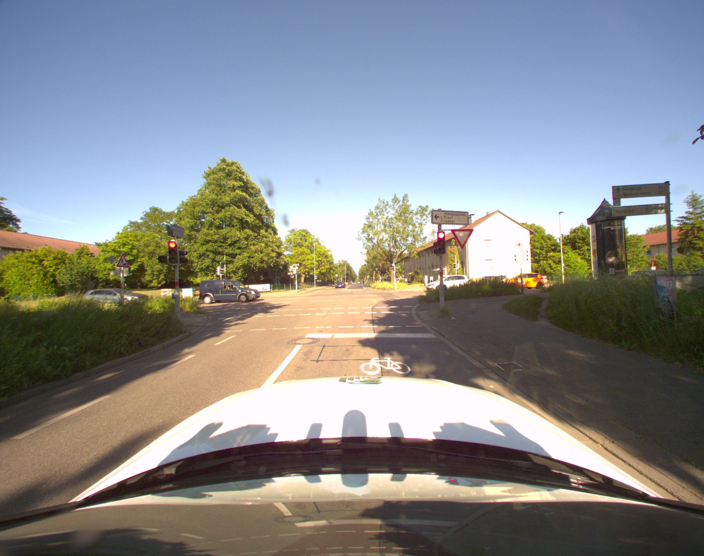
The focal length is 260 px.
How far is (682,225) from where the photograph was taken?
123 feet

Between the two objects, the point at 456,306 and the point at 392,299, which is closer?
the point at 456,306

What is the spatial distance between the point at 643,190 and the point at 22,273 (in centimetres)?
4970

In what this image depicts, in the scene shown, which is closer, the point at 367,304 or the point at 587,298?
the point at 587,298

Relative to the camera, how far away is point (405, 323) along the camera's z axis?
28.3ft

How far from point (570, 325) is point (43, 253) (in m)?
50.3

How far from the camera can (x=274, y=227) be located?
41.8 m

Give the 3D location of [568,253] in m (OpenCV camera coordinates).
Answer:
(26.51, -2.77, 33.08)

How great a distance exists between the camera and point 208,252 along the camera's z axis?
2889 centimetres

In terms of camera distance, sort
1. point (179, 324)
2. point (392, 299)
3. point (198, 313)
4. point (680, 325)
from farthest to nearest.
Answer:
point (392, 299) → point (198, 313) → point (179, 324) → point (680, 325)

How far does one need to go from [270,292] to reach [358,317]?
983 inches

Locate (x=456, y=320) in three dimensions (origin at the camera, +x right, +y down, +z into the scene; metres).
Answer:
(3.20, 1.39, 8.44)

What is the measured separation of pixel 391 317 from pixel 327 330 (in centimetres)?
311

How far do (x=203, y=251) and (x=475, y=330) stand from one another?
29501mm

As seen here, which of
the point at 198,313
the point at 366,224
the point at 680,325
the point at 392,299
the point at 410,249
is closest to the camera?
the point at 680,325

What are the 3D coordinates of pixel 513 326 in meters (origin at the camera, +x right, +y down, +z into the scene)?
(4.25, 1.34, 7.16)

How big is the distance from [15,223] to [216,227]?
5565 cm

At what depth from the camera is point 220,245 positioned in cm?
2958

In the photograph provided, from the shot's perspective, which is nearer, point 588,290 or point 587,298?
point 587,298

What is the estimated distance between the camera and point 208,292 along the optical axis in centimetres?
1972

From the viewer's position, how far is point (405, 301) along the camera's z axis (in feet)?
51.5

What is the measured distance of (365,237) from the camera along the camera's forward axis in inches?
1554

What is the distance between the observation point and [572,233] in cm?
3483
